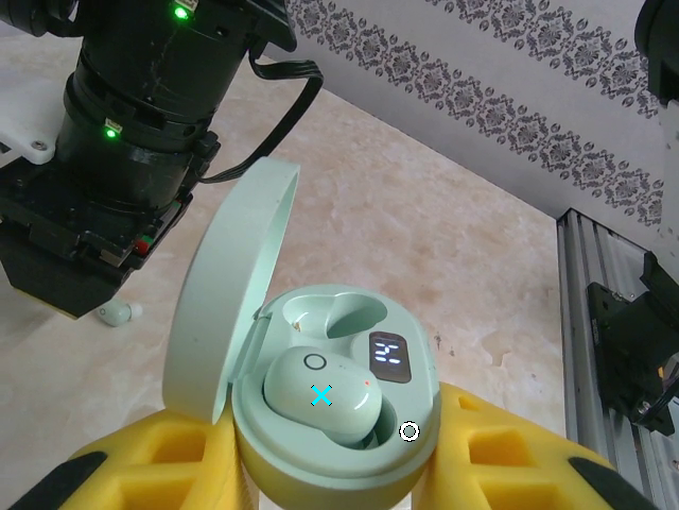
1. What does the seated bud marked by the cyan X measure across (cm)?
1.4 centimeters
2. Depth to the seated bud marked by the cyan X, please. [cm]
7.0 centimeters
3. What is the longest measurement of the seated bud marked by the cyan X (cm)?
2.1 centimeters
